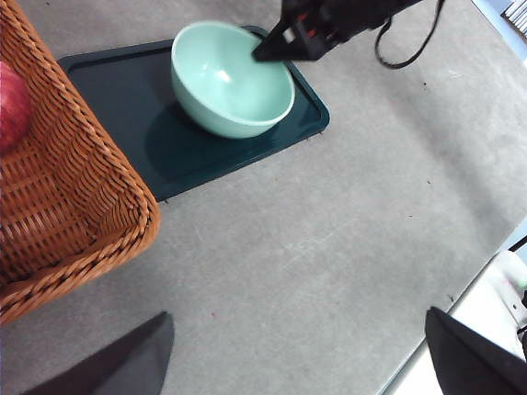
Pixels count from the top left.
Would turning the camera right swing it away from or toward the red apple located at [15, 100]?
Away from.
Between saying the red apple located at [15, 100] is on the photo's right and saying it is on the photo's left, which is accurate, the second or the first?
The second.
